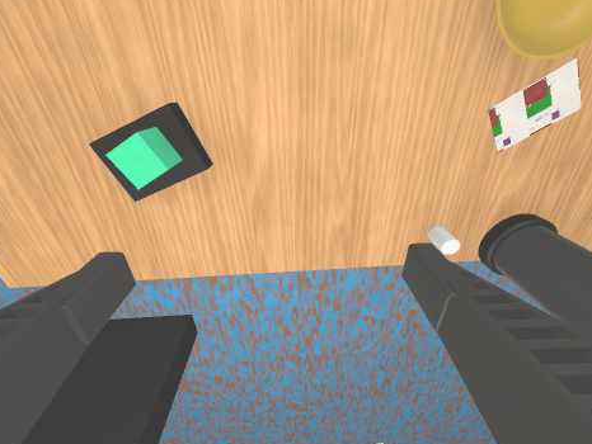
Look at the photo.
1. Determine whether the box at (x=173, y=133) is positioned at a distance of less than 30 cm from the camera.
Yes
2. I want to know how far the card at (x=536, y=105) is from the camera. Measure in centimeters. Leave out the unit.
26.9
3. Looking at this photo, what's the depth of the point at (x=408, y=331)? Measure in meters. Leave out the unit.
1.464
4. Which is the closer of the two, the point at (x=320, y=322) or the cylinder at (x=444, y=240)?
cylinder at (x=444, y=240)
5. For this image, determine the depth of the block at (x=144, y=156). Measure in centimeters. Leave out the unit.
21.8
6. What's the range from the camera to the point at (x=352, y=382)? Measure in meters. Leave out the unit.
1.680
